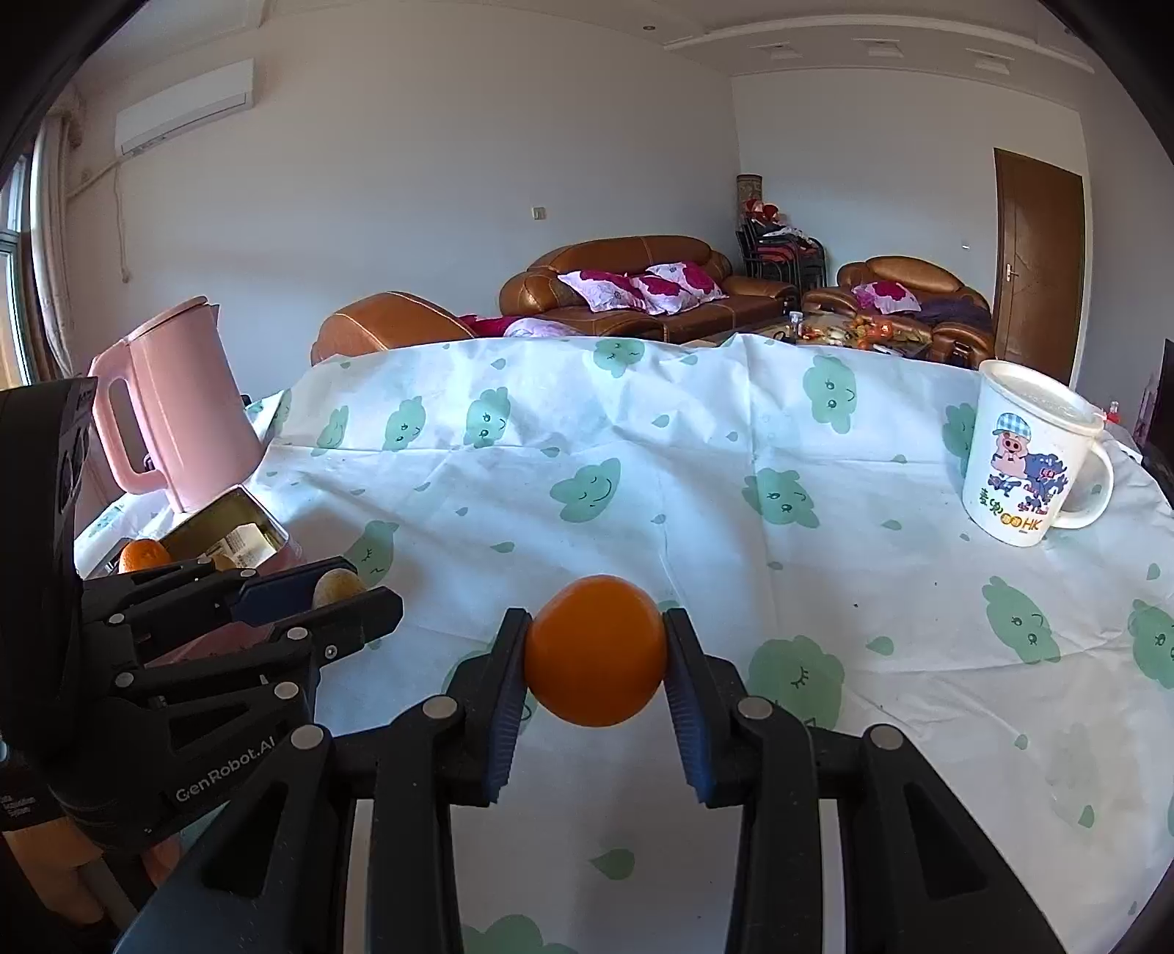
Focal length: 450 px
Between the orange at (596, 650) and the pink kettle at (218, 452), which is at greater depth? pink kettle
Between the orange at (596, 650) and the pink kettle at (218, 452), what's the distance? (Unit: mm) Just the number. 484
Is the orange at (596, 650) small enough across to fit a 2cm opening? no
